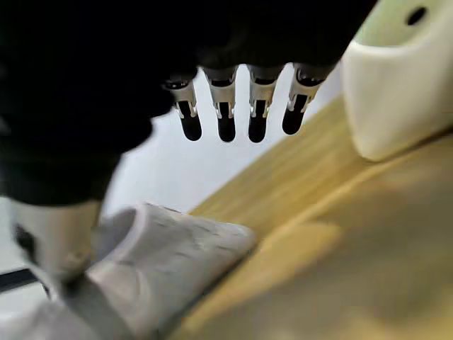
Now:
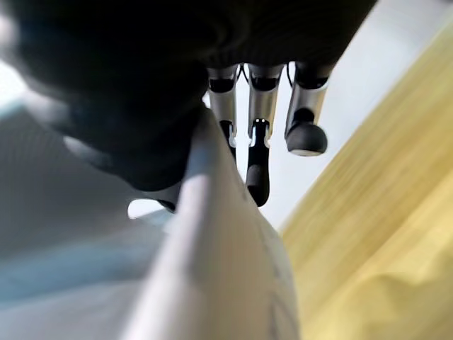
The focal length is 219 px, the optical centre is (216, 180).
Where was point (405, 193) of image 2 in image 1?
[287, 202]
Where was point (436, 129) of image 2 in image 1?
[329, 161]
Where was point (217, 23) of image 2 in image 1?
on the gripper
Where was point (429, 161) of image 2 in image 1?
[313, 183]
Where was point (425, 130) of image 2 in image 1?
[321, 158]
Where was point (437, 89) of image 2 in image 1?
[344, 130]
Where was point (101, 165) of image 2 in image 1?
on the gripper
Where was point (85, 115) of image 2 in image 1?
on the gripper
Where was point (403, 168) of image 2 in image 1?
[293, 182]
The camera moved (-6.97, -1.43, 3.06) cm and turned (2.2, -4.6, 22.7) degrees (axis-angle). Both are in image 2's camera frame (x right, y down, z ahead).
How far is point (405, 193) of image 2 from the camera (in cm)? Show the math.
Same point in image 1: (287, 202)
Lens distortion: small
With the camera's turn undone = (287, 202) rotated by (-2.2, 4.6, -22.7) degrees = (312, 177)
Parallax in x = 312 − 405 = -93 px
Pixels from centre = 312 − 216 = 96 px
Depth = (focal length × move right − pixels from centre × move ahead) / parallax = (219 × (-6.97) − 96 × 3.06) / (-93) = (-1526.43 − 293.76) / (-93) = -1820.19 / (-93) = 19.6 cm
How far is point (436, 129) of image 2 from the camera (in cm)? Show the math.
Same point in image 1: (329, 161)
Lens distortion: small
With the camera's turn undone = (329, 161) rotated by (-2.2, 4.6, -22.7) degrees = (336, 121)
Parallax in x = 336 − 436 = -100 px
Pixels from centre = 336 − 216 = 120 px
Depth = (focal length × move right − pixels from centre × move ahead) / parallax = (219 × (-6.97) − 120 × 3.06) / (-100) = (-1526.43 − 367.2) / (-100) = -1893.63 / (-100) = 18.9 cm
